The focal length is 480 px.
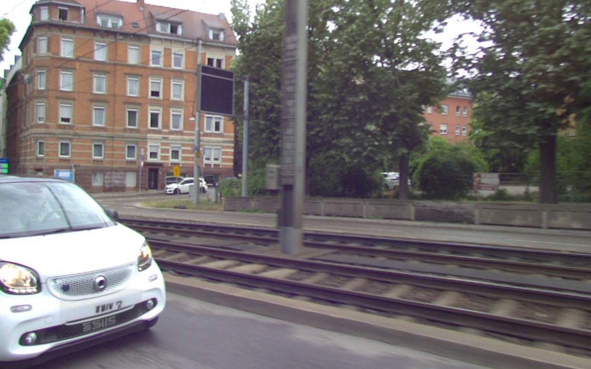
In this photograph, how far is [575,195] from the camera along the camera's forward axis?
22461mm

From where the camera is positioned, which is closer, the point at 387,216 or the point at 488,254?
the point at 488,254

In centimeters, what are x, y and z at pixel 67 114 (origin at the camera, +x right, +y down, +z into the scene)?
(-2336, -696, 4645)

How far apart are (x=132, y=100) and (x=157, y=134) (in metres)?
4.42

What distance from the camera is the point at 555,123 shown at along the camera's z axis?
64.4 ft

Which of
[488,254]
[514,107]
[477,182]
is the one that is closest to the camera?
[488,254]

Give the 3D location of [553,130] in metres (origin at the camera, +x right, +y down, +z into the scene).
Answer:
(8.78, -1.81, 17.34)

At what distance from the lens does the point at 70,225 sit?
5.07 meters

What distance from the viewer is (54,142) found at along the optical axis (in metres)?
45.8

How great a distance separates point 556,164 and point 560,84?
3940mm

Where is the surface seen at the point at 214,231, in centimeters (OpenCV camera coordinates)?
(-242, 134, 1395)

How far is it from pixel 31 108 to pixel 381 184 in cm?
3856

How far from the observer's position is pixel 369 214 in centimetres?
2070

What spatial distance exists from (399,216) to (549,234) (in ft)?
17.6

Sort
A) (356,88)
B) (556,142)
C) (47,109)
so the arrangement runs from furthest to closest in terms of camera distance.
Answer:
1. (47,109)
2. (356,88)
3. (556,142)

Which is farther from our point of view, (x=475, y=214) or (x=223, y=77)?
(x=223, y=77)

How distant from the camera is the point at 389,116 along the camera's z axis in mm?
21337

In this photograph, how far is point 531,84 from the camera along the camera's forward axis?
1731 cm

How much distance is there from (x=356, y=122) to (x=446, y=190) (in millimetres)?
6800

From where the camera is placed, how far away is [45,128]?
45.5 m

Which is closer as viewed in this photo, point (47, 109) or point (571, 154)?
point (571, 154)

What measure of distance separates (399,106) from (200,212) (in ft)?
39.4

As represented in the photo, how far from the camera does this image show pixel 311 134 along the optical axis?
2460 cm
